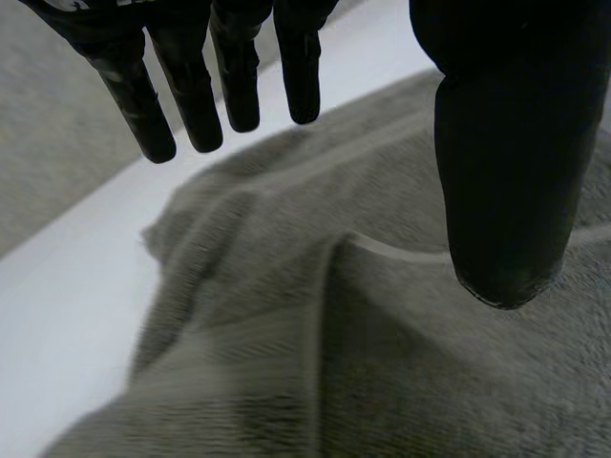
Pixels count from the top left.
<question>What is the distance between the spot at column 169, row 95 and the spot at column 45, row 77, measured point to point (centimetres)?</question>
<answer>18.3 centimetres</answer>
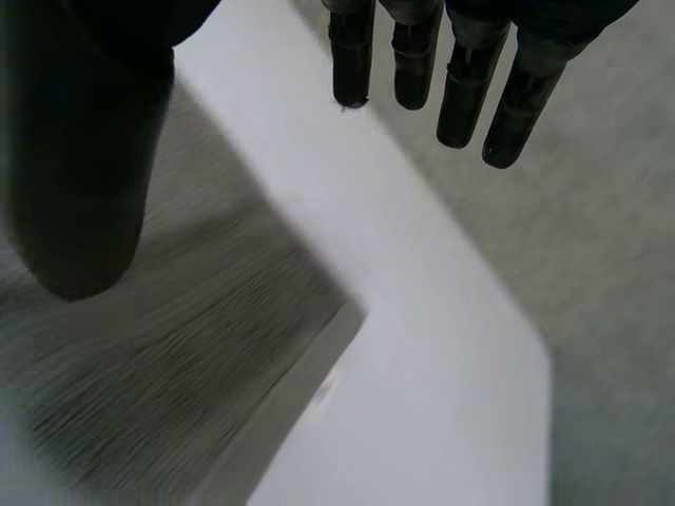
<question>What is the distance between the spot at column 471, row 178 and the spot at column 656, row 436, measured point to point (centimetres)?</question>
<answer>44.2 centimetres</answer>
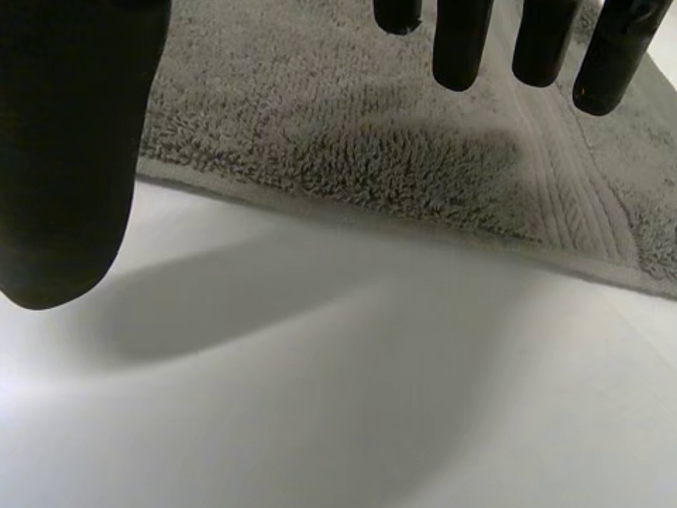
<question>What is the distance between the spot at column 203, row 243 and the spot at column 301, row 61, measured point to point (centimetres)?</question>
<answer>9.5 centimetres</answer>
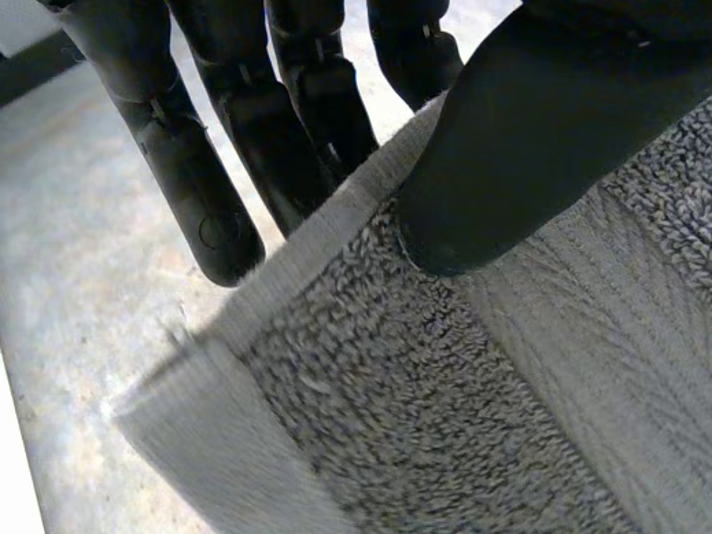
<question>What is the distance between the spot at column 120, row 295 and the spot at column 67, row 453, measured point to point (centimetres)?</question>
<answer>24.4 centimetres</answer>
